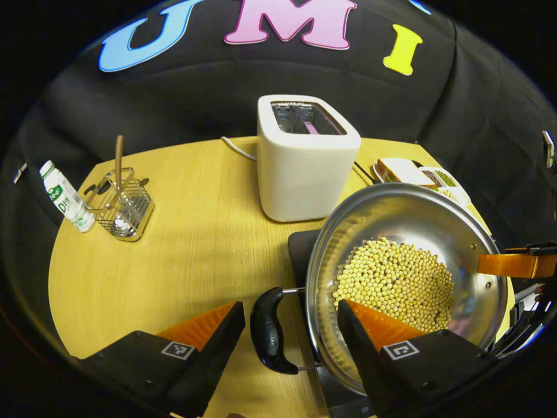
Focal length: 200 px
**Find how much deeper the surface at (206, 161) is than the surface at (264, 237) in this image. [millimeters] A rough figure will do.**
Approximately 131 millimeters.

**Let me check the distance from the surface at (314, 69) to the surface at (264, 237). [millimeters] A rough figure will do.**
Approximately 562 millimeters.

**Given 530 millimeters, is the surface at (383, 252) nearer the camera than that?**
Yes.

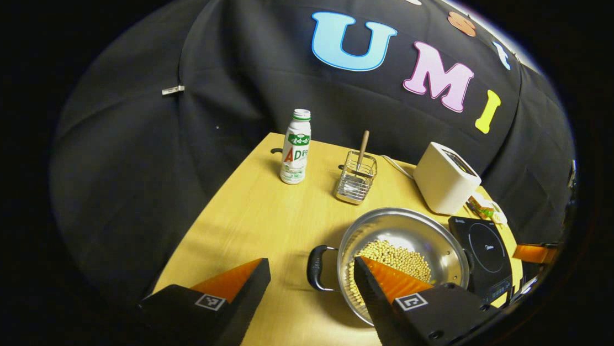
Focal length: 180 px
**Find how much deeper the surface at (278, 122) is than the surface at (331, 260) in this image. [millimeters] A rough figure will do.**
Approximately 419 millimeters.

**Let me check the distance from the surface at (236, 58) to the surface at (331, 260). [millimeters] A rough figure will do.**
Approximately 781 millimeters.

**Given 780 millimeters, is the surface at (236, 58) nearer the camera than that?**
Yes.

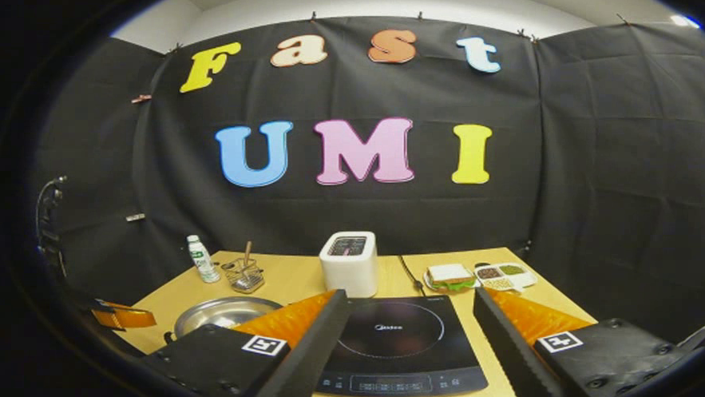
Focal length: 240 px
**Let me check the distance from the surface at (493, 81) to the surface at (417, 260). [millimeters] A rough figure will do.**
Approximately 882 millimeters.

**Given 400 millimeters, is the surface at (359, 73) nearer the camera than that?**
No.

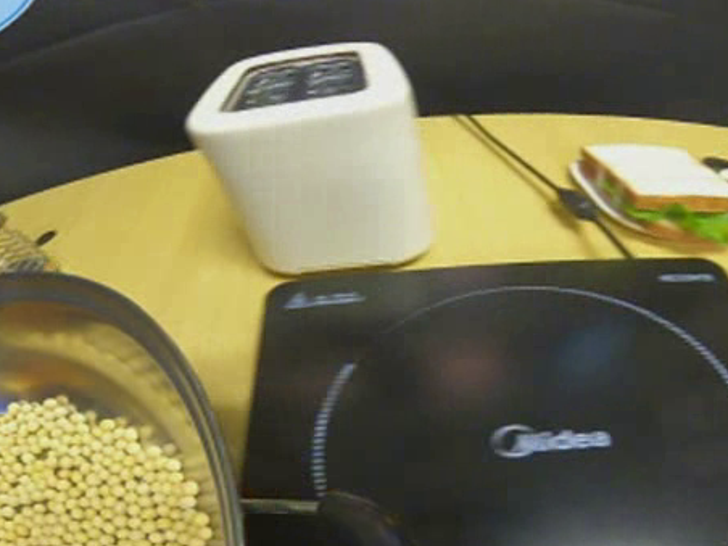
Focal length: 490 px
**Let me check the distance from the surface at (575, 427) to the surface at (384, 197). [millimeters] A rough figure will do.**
Approximately 174 millimeters.

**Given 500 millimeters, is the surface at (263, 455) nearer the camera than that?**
Yes.

